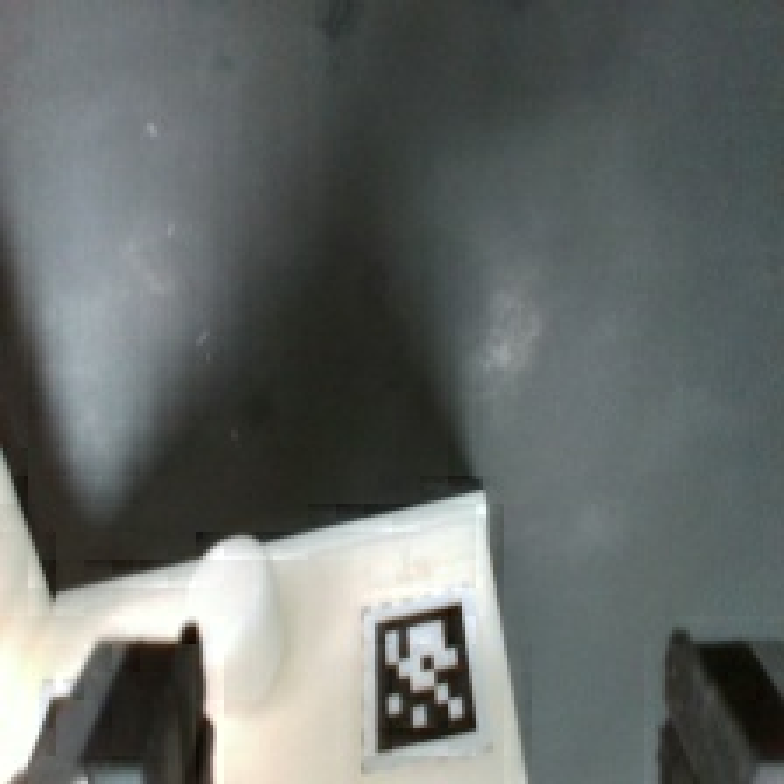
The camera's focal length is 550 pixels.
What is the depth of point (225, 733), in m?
0.117
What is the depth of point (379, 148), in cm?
11.7
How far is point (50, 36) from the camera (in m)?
0.108
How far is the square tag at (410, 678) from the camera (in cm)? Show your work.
Physical span ≈ 2.3 cm
Edge pixels: (365, 682), (474, 674)
Span in pixels = √((474 − 365)² + (682 − 674)²) = 109 px
Depth = focal length × physical span / span in pixels = 550 × 2.3 / 109 = 11.6 cm
